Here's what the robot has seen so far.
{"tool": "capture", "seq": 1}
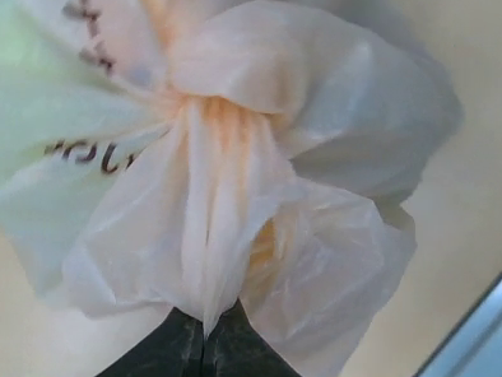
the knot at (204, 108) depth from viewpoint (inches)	7
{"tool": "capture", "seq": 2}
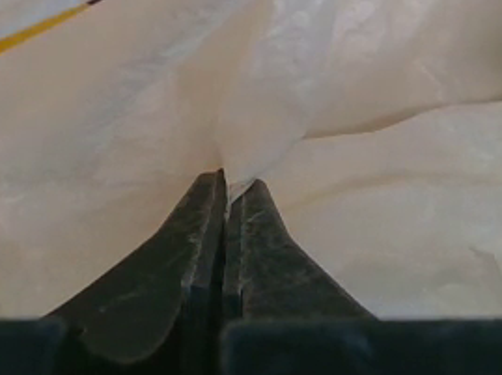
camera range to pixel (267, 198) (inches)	5
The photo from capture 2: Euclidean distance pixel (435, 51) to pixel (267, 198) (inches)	6
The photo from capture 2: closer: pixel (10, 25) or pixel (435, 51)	pixel (10, 25)
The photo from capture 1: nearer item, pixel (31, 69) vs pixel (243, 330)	pixel (243, 330)
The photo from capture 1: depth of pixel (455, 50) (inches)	12
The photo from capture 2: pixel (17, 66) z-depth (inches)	7
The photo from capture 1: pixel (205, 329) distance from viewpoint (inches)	4
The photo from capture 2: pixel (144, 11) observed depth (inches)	7
